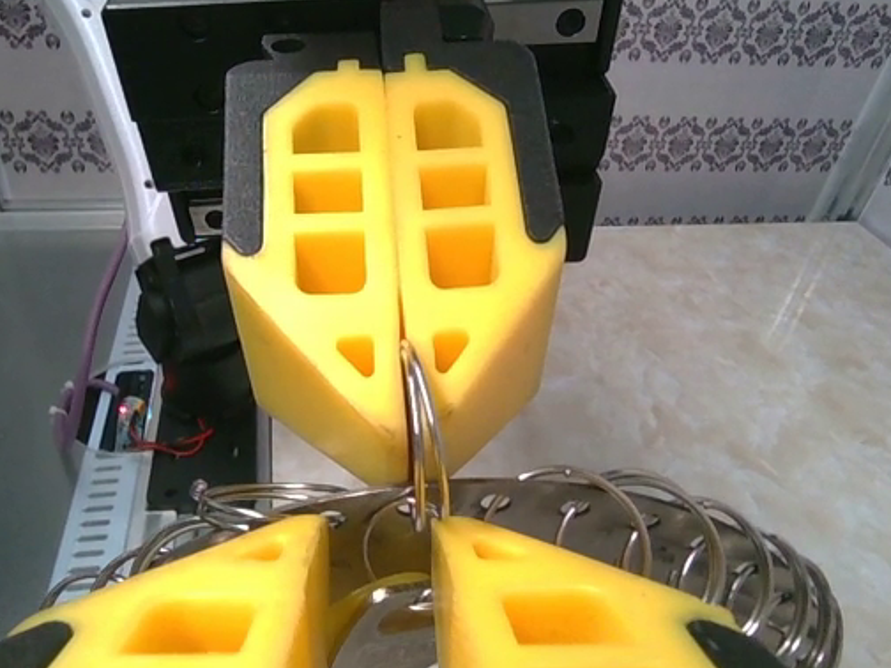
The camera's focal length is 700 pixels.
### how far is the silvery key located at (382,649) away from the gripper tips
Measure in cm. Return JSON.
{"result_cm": 3.6}

